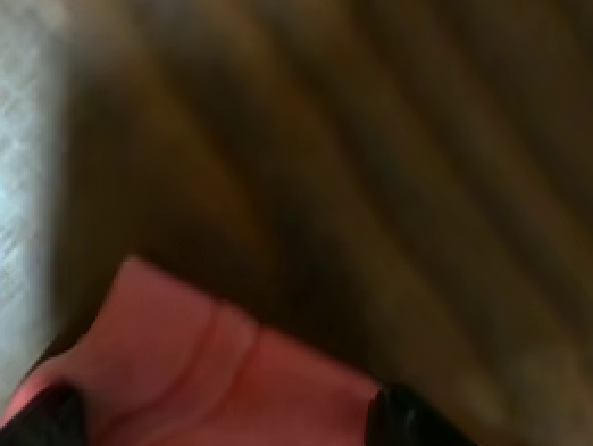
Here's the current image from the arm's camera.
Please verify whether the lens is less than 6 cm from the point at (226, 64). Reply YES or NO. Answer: NO.
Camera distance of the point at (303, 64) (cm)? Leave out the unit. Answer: 9.1
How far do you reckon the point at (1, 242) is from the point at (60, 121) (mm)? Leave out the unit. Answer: 18
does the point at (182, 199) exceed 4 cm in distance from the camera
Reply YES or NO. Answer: YES.
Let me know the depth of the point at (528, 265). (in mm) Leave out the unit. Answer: 107
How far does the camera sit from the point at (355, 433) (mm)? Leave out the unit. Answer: 107
